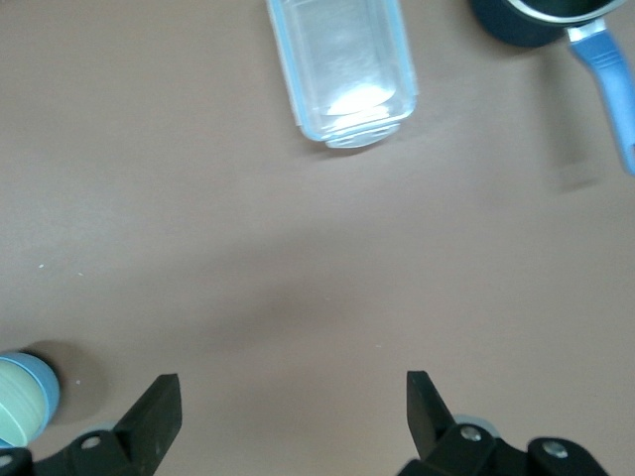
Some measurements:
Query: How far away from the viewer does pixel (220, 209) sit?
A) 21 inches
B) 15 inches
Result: A) 21 inches
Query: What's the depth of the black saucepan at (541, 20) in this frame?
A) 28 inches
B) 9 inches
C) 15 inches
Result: C) 15 inches
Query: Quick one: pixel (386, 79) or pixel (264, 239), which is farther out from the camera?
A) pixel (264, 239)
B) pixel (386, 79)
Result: A) pixel (264, 239)
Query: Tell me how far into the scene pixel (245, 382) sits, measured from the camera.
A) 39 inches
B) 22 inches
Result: B) 22 inches
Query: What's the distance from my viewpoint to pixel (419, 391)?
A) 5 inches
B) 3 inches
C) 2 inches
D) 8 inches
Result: A) 5 inches
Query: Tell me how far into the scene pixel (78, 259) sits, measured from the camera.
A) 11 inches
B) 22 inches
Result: B) 22 inches
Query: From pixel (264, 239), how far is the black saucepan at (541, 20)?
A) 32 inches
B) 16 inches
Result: B) 16 inches
